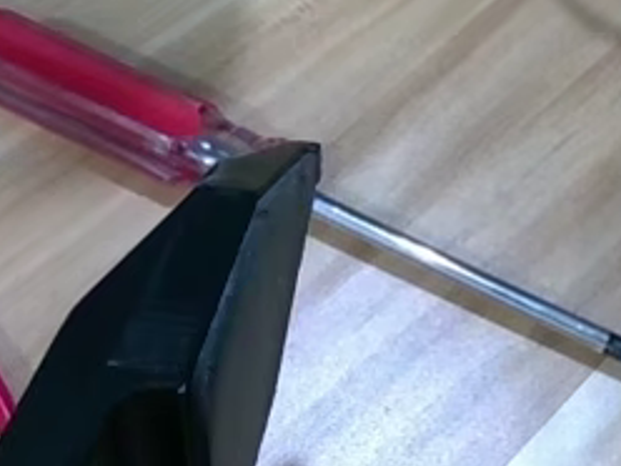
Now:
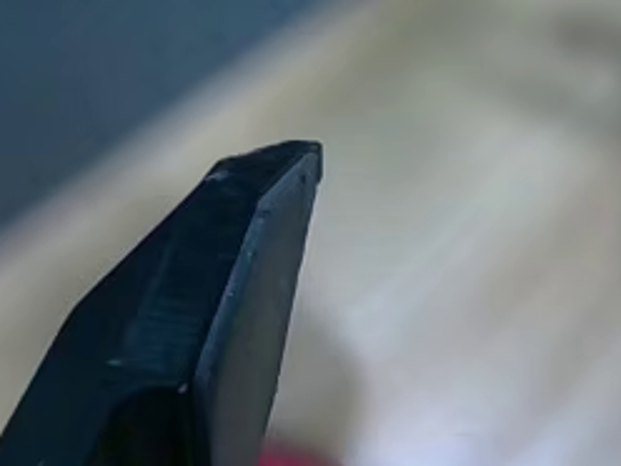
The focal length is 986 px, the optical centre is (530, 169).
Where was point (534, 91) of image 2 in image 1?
out of view
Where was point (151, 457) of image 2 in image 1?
on the gripper
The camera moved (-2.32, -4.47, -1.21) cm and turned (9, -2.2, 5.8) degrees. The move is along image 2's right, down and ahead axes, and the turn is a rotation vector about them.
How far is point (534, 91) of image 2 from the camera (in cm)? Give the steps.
In image 1: out of view, so can't triangulate
Depth: about 34.8 cm
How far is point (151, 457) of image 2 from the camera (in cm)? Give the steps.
In image 1: it moves with the camera, so can't triangulate
Depth: about 8.0 cm
